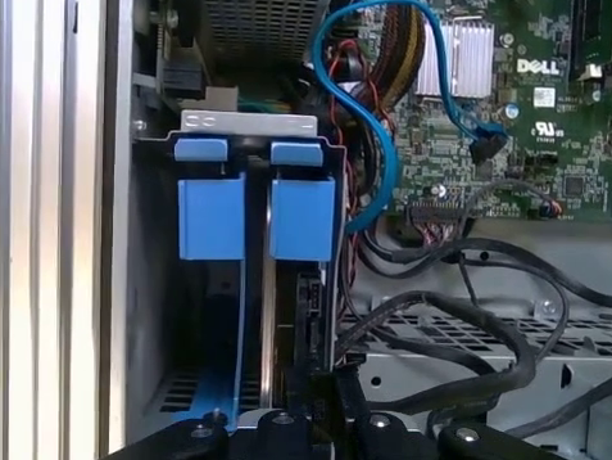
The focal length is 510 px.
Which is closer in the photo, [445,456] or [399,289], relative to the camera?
[445,456]

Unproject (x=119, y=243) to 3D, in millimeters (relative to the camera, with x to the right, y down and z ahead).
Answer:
(-56, 4, 150)

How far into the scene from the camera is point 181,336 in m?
0.280

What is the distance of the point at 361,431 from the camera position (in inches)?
4.21

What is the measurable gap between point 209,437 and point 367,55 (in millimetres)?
251

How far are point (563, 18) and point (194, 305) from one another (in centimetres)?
28.3

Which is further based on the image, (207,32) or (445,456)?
(207,32)

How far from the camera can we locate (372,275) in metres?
0.319

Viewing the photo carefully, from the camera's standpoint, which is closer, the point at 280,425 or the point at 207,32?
the point at 280,425

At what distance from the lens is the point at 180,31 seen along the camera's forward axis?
187 millimetres

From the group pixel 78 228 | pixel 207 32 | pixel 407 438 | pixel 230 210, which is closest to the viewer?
pixel 407 438

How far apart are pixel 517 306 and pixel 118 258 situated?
0.268 m

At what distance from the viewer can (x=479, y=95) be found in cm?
30.7

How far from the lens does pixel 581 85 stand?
0.319 metres

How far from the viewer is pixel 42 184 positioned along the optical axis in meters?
0.303

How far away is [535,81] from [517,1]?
1.91 inches

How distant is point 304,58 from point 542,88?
15.1cm

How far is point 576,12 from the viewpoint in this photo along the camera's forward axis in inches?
12.26

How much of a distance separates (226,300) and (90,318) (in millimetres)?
87

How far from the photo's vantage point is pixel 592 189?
32.4 centimetres

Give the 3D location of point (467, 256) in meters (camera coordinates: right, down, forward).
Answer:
(0.102, 0.017, 0.328)

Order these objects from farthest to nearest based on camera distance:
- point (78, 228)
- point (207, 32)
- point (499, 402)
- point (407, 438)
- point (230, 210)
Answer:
point (78, 228), point (499, 402), point (207, 32), point (230, 210), point (407, 438)

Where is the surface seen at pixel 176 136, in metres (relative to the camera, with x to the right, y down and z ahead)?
(-0.042, -0.030, 0.163)
